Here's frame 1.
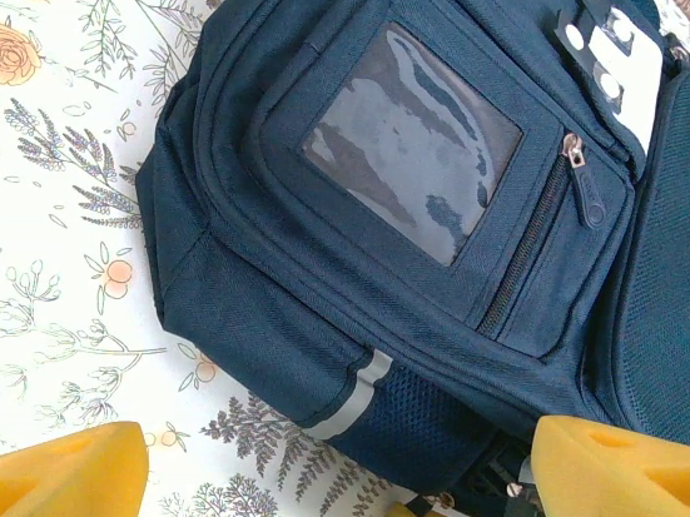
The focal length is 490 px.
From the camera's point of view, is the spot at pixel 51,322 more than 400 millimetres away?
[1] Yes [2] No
2
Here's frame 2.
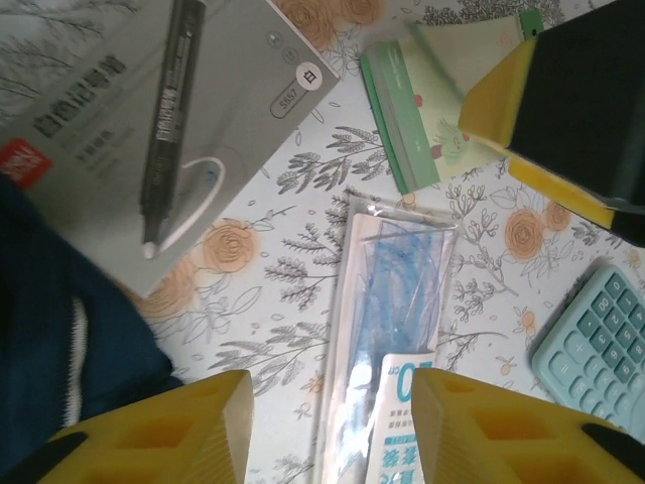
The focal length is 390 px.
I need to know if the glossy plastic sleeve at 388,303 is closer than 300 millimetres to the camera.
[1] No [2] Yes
2
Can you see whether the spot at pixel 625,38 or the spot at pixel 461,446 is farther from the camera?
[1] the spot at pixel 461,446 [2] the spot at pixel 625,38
2
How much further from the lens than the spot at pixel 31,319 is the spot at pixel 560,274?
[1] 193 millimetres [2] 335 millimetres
1
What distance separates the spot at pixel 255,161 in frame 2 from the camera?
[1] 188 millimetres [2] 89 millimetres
1
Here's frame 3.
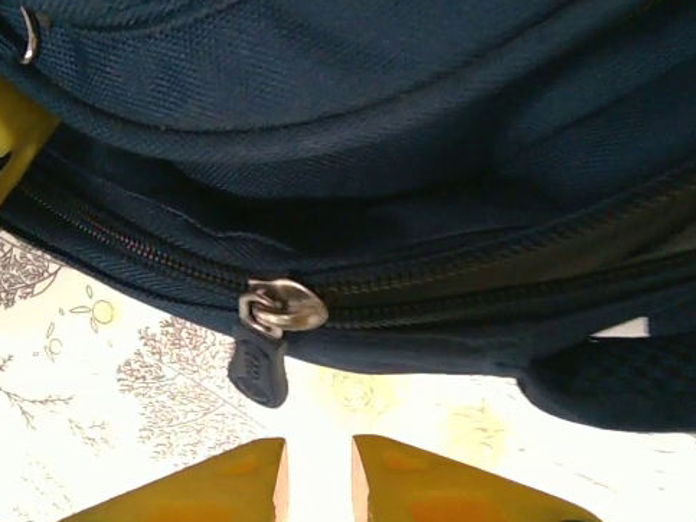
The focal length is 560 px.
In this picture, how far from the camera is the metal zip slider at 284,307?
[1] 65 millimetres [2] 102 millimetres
2
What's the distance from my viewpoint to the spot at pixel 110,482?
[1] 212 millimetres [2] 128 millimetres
1
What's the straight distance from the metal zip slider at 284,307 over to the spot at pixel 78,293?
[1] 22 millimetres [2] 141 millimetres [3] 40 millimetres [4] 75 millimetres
2
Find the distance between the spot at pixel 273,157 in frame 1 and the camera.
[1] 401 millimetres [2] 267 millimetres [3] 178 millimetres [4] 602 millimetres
3
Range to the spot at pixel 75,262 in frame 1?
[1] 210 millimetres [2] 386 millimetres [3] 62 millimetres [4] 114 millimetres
1
